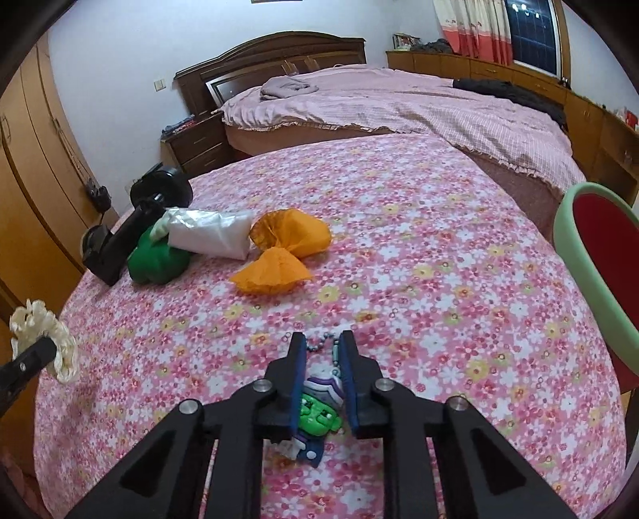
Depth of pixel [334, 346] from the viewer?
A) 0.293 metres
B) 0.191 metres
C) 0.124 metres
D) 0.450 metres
C
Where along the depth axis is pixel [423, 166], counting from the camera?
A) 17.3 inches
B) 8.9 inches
B
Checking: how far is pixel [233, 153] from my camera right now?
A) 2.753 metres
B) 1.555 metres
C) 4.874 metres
B
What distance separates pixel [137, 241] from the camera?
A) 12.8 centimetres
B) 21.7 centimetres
B
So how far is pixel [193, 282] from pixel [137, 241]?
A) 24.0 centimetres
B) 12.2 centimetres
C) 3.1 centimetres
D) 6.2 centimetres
B
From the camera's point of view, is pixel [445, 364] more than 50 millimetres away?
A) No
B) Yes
B
